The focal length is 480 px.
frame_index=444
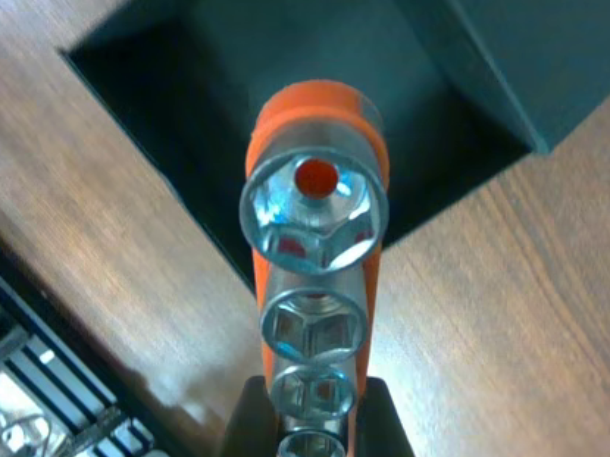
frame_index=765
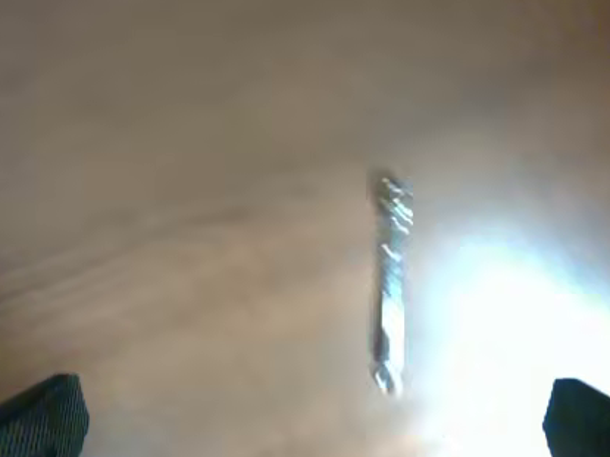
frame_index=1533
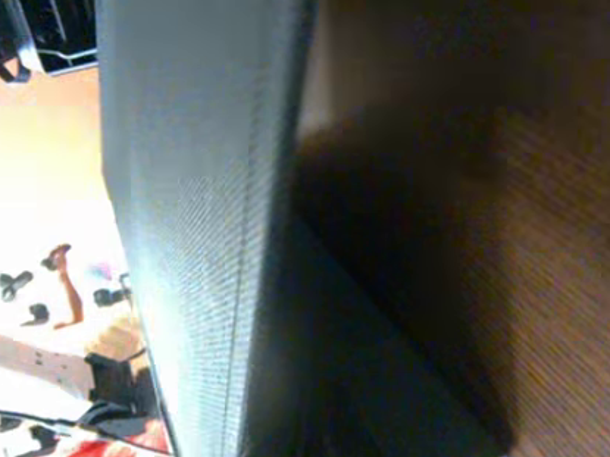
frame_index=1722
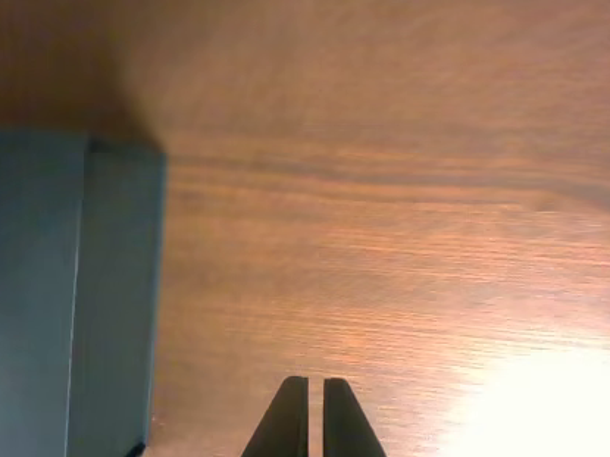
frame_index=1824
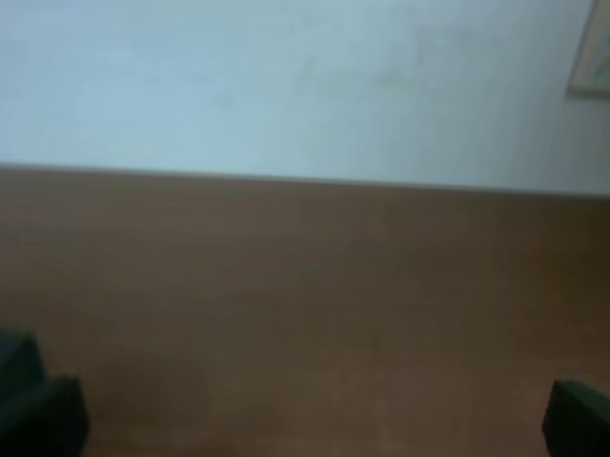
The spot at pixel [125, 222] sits 0.500 m from the camera.
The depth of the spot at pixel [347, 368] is 0.337 m.
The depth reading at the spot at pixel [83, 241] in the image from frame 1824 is 0.464 m.
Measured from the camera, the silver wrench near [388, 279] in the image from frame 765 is 0.366 m away.
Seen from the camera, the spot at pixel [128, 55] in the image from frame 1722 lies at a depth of 0.284 m.
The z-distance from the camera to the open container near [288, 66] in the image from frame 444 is 0.329 m.
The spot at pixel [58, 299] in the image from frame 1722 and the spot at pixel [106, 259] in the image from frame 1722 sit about 0.029 m from each other.
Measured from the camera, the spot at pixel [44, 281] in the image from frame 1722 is 0.208 m away.
